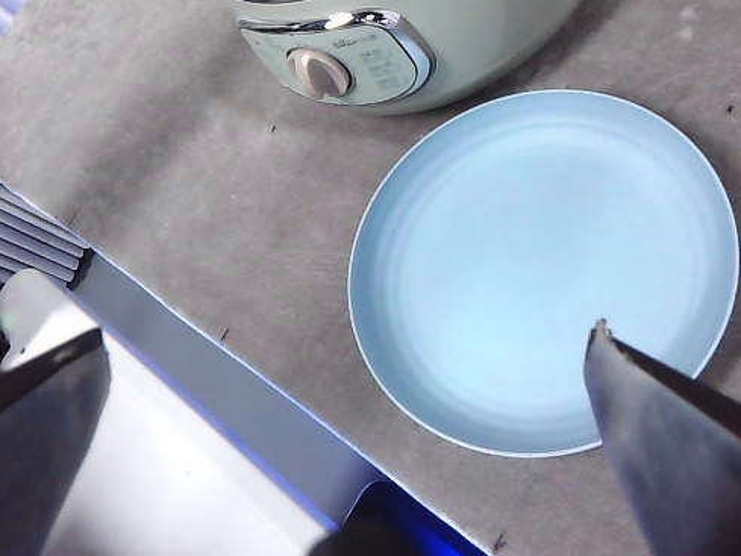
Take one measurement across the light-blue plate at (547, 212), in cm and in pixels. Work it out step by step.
Actual size ≈ 19.8 cm
Edges: (380, 382), (703, 156)
Size in pixels = √((703 − 380)² + (382 − 156)²) = 394 px
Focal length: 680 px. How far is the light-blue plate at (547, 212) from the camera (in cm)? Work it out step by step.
Depth = focal length × actual size ÷ size in pixels = 680 × 19.8 ÷ 394 = 34.2 cm
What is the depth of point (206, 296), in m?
0.485
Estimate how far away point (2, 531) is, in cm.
9.6
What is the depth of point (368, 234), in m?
0.413
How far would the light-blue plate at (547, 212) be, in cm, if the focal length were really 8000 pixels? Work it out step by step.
Depth = focal length × actual size ÷ size in pixels = 8000 × 19.8 ÷ 394 = 402.0 cm
